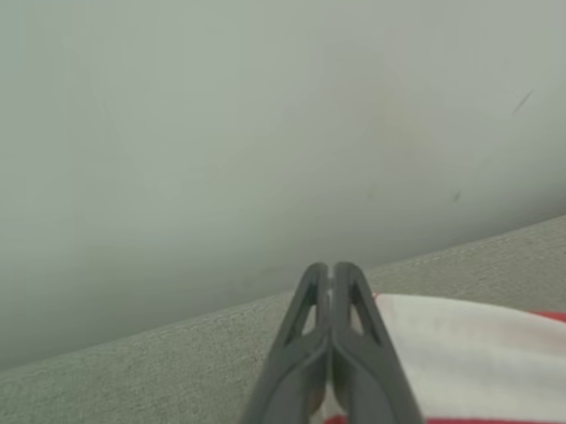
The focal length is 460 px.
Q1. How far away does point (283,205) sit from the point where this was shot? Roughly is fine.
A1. Its depth is about 30 centimeters.

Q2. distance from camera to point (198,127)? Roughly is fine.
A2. That's 25 centimeters.

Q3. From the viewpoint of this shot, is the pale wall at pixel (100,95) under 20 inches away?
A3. yes

